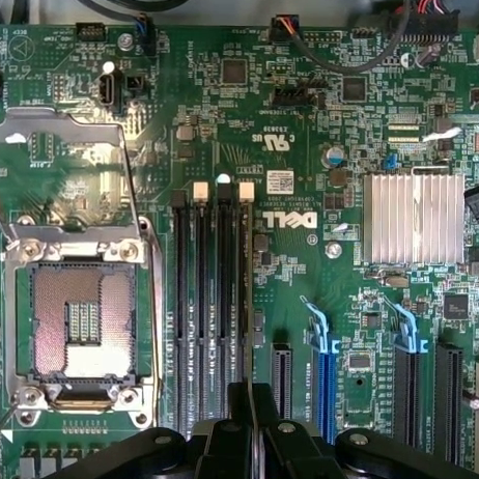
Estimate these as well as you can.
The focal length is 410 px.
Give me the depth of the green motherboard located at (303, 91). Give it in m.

approx. 0.194 metres

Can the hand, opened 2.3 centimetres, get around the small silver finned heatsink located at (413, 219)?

nope

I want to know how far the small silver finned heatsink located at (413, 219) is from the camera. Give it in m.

approx. 0.190 metres

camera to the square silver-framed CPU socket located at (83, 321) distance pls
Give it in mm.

approx. 199 millimetres

